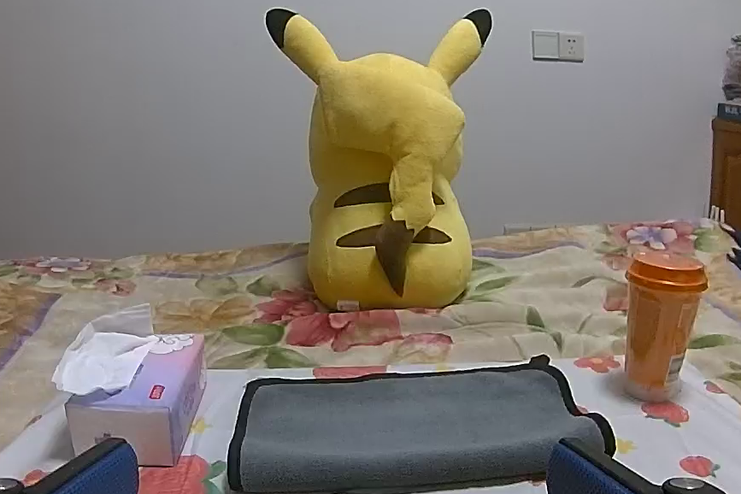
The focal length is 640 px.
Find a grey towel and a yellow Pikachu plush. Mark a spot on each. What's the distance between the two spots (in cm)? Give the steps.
Grey towel: at (476, 424), depth: about 52.5 cm
Yellow Pikachu plush: at (391, 235), depth: about 81.6 cm
Offset across the image: about 19.5 cm
Depth offset = 81.6 - 52.5 = 29.1 cm
Straight-line distance = sqrt(offset across the image^2 + depth offset^2) = sqrt(19.5^2 + 29.1^2) = 35.0 cm
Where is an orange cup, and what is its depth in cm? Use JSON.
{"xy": [666, 285], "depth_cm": 52.6}
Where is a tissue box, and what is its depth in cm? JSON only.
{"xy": [149, 413], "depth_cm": 47.0}
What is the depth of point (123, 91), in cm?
172.1
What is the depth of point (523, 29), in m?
1.740
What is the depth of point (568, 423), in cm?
48.8
